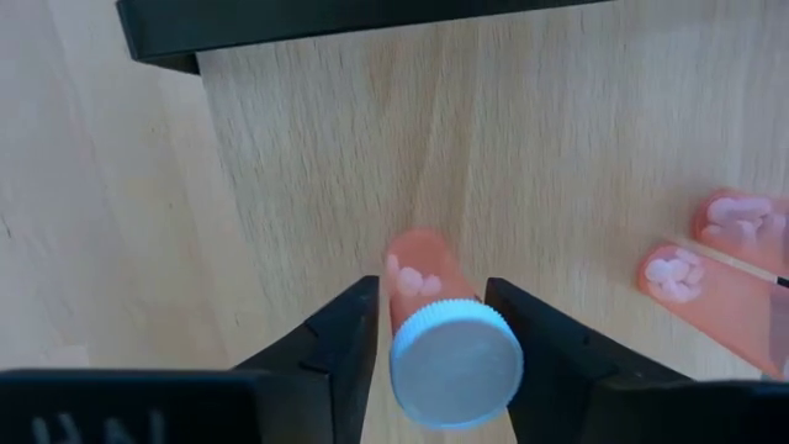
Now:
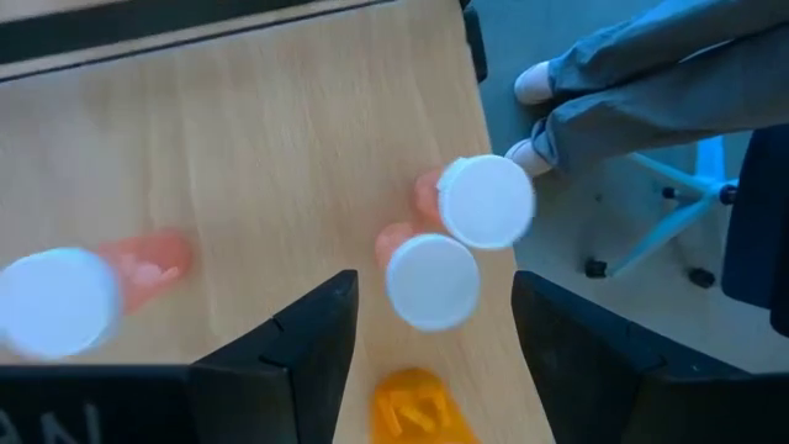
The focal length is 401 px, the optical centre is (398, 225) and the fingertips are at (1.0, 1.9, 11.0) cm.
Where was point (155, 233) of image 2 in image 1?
[416, 233]
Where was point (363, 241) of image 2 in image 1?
[629, 264]
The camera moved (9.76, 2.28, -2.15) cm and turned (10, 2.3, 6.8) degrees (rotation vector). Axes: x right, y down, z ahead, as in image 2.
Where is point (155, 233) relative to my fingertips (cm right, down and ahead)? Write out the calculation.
Match in image 1: (416, 233)
Lens distortion: small
Corrected for the turn = (416, 233) rotated by (-10, -2.3, -6.8) degrees = (405, 302)
Parallax in x = 405 - 155 = 250 px
Pixels from centre = 405 - 398 = 7 px
Depth = (focal length × move right - pixels from centre × move ahead) / parallax = (401 × 9.76 - 7 × (-2.15)) / 250 = (3913.76 - (-15.05)) / 250 = 3928.81 / 250 = 15.7 cm
Right of the camera = (x - centre x) × depth / focal length = (155 - 398) × 15.7 / 401 = -9.5 cm
Down from the camera = (y - centre y) × depth / focal length = (233 - 225) × 15.7 / 401 = 0.3 cm
Offset = (right, down, depth) - fingertips = (-9.5, 0.3, 15.7) - (1.0, 1.9, 11.0) = (-10.5, -1.6, 4.7) cm
Between the fingers? no
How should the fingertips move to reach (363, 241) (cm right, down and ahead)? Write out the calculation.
Match in image 1: (629, 264)
Lens distortion: small
Corrected for the turn = (629, 264) rotated by (-10, -2.3, -6.8) degrees = (621, 307)
Parallax in x = 621 - 363 = 258 px
Pixels from centre = 621 - 398 = 223 px
Depth = (focal length × move right - pixels from centre × move ahead) / parallax = (401 × 9.76 - 223 × (-2.15)) / 258 = (3913.76 - (-479.45)) / 258 = 4393.21 / 258 = 17.0 cm
Right of the camera = (x - centre x) × depth / focal length = (363 - 398) × 17.0 / 401 = -1.5 cm
Down from the camera = (y - centre y) × depth / focal length = (241 - 225) × 17.0 / 401 = 0.7 cm
Offset = (right, down, depth) - fingertips = (-1.5, 0.7, 17.0) - (1.0, 1.9, 11.0) = (-2.5, -1.2, 6.0) cm
Between the fingers? no
